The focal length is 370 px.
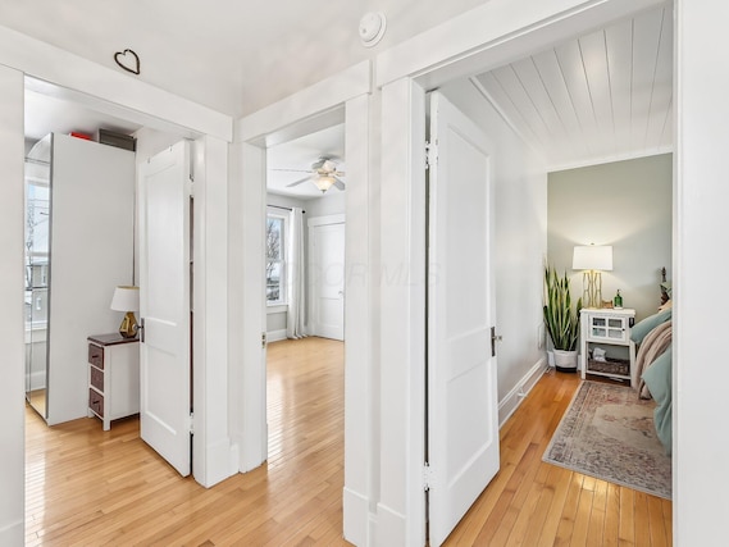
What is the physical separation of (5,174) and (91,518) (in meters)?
1.64

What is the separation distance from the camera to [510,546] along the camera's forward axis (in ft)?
5.45

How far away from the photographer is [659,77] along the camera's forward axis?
8.12ft

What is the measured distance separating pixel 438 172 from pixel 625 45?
60.7 inches

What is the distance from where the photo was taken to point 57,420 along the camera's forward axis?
2883mm

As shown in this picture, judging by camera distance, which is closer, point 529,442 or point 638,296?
point 529,442

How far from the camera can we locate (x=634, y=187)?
4.18 metres

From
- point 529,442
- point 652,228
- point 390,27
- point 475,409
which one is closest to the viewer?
point 390,27

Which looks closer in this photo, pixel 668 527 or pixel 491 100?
pixel 668 527

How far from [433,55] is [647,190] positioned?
154 inches

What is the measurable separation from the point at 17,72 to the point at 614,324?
5.03 metres

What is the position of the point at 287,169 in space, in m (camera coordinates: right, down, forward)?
(-1.00, -1.34, 4.75)

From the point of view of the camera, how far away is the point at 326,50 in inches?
70.9

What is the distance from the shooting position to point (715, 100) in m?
0.97

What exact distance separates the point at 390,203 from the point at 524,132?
256 centimetres

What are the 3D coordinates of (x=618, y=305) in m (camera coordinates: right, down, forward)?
(2.88, 0.36, 4.23)

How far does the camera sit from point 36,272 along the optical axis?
3102 millimetres

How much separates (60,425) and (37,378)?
0.64 metres

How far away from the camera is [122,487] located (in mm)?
2053

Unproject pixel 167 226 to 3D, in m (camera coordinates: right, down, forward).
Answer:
(-1.22, -0.29, 2.27)

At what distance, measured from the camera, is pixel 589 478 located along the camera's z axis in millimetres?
2202

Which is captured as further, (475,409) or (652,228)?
(652,228)

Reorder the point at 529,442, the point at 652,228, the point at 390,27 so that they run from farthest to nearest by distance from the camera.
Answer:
the point at 652,228
the point at 529,442
the point at 390,27
